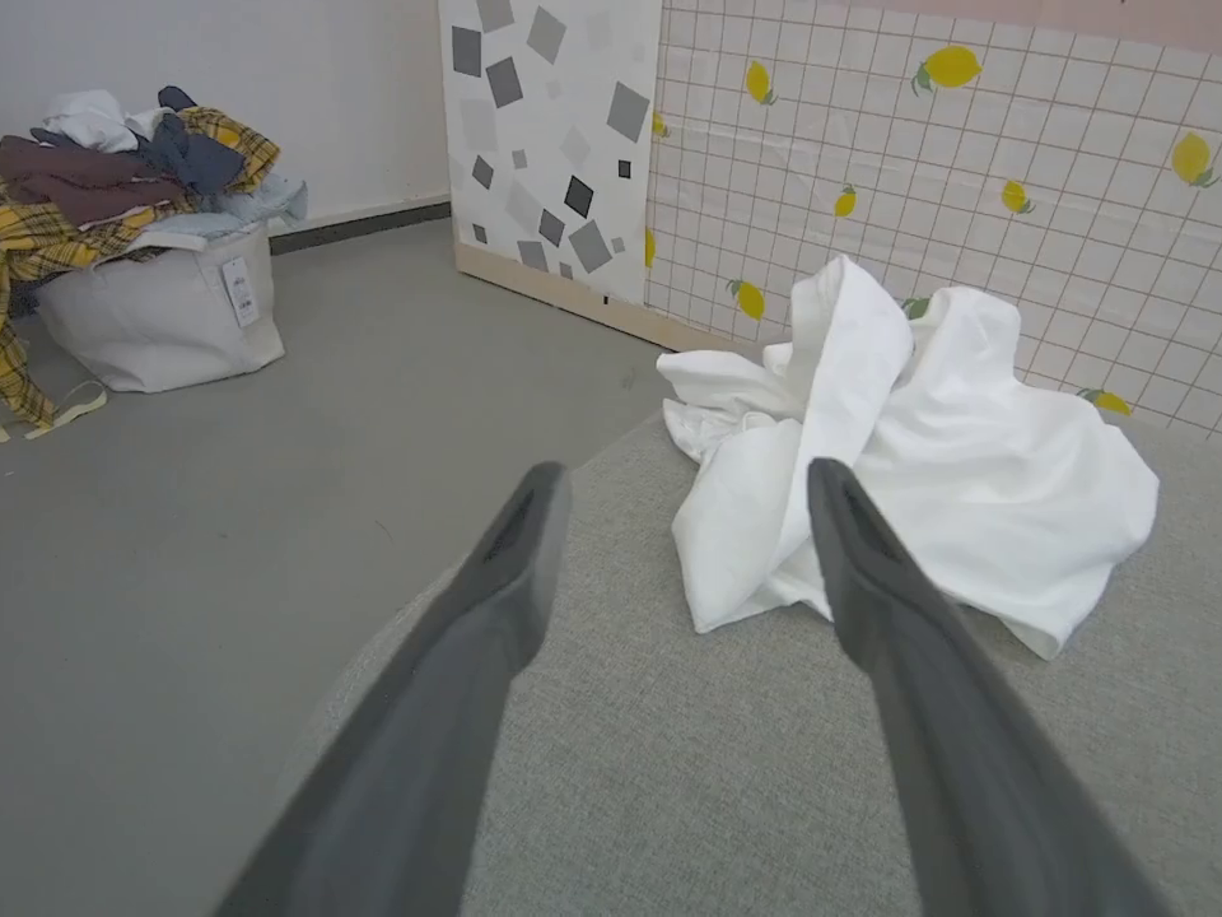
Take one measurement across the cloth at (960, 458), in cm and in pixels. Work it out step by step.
Physical size: about 24.1 cm
Opposite edges: (673, 436), (1153, 473)
Size in pixels = sqrt((1153 - 673)^2 + (473 - 436)^2) = 481 px
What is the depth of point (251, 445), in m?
0.977
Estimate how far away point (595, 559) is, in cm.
29.9
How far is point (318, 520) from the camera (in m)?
0.856
